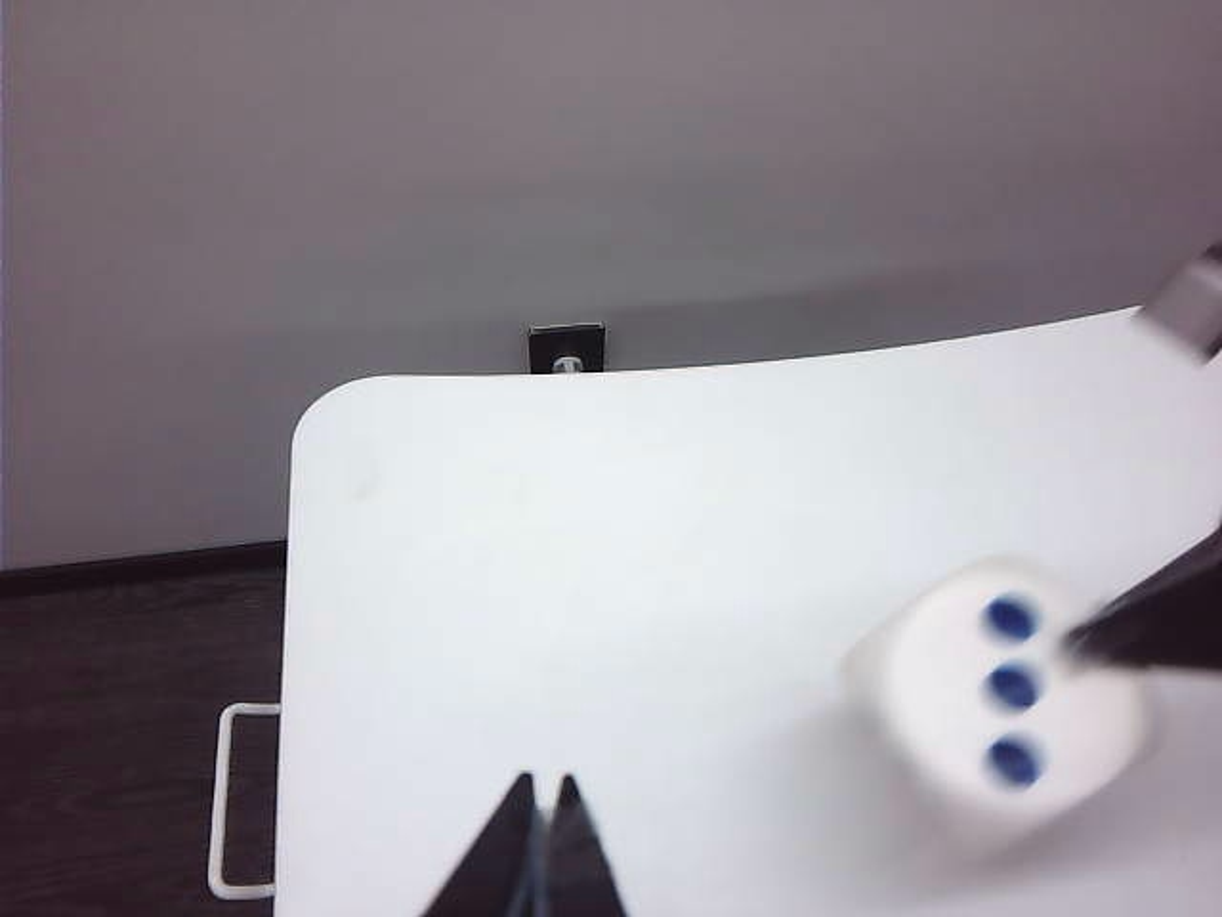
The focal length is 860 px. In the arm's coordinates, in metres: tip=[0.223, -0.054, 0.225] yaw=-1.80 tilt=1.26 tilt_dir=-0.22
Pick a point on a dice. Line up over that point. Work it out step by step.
Dice: at (1012, 726)
Going straight down, the gripper lands: below the picture
Offset right in the picture ~ 0.130 m
Offset up in the picture ~ 0.092 m
Picture right, in the arm's axes = (cos(yaw), sin(yaw)) = (cos(-1.80), sin(-1.80)) = (-0.227, -0.974)
Picture up, in the arm's axes = (-sin(yaw), cos(yaw)) = (0.974, -0.227)
Move = offset right * picture right + offset up * picture up = 0.130 * (-0.227, -0.974) + 0.092 * (0.974, -0.227) = (0.060, -0.148) m
Goal = tip + move = (0.223, -0.054) + (0.060, -0.148) = (0.283, -0.202) m
Distance to move = sqrt(0.060**2 + (-0.148)**2) = 0.160 m
Lined up already (within 0.02 m)? 0.160 >= 0.02, so no
